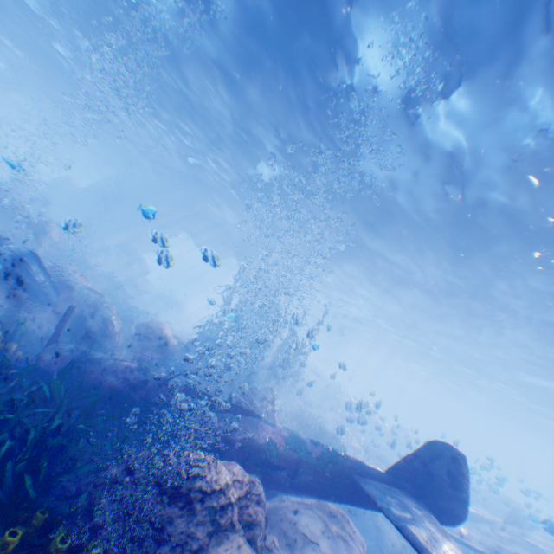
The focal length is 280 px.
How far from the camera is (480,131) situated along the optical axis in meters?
9.03

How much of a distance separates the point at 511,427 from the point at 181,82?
65747mm

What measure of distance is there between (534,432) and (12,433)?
60.5 meters

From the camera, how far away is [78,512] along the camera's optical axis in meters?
3.82

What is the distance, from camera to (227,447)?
20.3ft

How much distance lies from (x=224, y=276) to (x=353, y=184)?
54760 millimetres

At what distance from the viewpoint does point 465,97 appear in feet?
27.7

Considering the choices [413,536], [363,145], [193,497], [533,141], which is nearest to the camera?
[193,497]

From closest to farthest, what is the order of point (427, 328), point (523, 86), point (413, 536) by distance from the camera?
1. point (413, 536)
2. point (523, 86)
3. point (427, 328)

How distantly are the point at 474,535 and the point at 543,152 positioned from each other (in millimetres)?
18664

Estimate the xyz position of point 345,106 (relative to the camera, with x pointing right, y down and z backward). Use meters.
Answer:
(2.68, -6.62, -10.78)

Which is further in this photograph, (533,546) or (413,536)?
(533,546)

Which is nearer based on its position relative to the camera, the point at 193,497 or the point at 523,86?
the point at 193,497

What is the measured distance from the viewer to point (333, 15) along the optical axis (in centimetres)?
834

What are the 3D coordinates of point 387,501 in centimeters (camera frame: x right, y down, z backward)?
(222, 452, -557)

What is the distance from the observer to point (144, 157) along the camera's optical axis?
2625cm

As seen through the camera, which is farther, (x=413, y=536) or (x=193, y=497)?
(x=413, y=536)

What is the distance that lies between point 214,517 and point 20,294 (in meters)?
11.5

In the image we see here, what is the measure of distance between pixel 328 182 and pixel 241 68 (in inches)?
263

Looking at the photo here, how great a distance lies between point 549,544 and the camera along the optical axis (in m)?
15.2

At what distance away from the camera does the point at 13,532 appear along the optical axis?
271 centimetres

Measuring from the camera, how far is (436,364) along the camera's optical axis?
36875 mm

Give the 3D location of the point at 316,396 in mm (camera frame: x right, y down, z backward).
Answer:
(4095, 12464, -28797)
